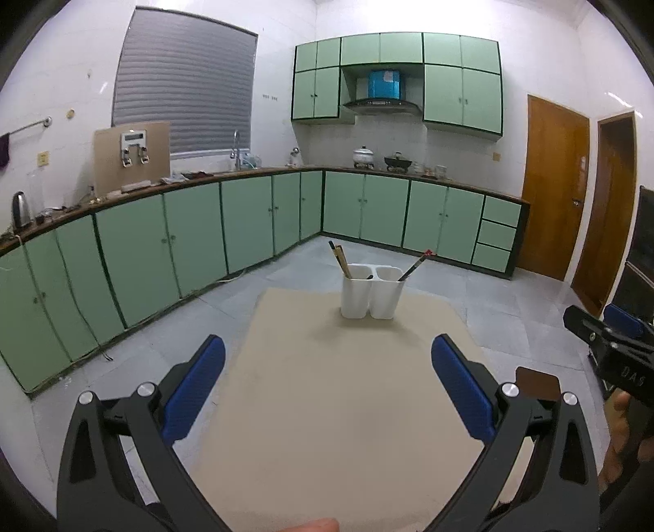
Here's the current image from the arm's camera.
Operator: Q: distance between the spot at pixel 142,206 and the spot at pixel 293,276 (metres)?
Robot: 1.210 m
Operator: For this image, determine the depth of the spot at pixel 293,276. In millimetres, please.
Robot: 1937 mm
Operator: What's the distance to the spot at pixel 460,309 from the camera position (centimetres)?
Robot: 158.3 cm
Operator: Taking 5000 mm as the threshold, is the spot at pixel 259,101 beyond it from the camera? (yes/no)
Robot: no
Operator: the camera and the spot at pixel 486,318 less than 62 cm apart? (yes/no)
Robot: no
